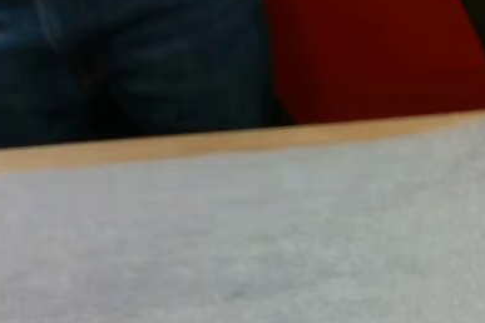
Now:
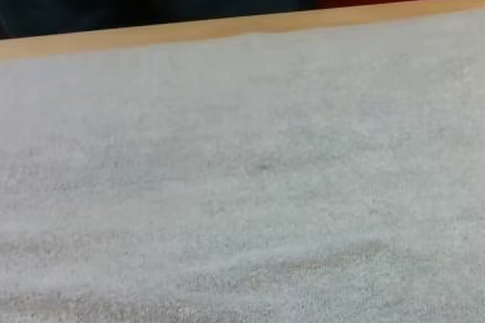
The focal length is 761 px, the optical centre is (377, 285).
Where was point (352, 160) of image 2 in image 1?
[319, 288]
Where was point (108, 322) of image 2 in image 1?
out of view
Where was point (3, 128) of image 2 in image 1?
out of view
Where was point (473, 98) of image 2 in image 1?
[424, 225]
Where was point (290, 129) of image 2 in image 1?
[261, 255]
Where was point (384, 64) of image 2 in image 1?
[344, 188]
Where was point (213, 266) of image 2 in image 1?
out of view
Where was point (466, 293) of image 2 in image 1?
out of view
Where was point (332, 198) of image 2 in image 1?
out of view
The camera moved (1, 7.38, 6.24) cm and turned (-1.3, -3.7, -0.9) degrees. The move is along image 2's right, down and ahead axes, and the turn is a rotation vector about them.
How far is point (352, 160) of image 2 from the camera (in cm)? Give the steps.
Same point in image 1: (319, 288)
Lens distortion: small
Without the rotation = (319, 288) rotated by (1.3, 3.7, 0.9) degrees = (368, 270)
Shift in y = 270 - 160 = 110 px
Pixels from centre = 270 - 285 = -15 px
Depth = (focal length × move down - pixels from centre × move ahead) / shift = (761 × 7.38 - (-15) × 6.24) / 110 = (5616.18 - (-93.6)) / 110 = 5709.78 / 110 = 51.9 cm
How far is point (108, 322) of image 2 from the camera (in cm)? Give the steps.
Same point in image 1: out of view, so can't triangulate
Depth ≈ 44.6 cm
